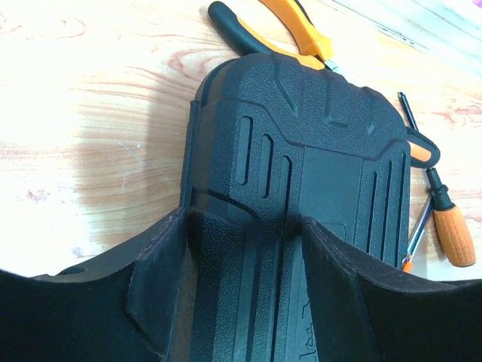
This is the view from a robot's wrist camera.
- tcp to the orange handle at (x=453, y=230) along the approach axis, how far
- about 7.2 cm
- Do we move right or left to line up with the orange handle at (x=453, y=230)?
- right
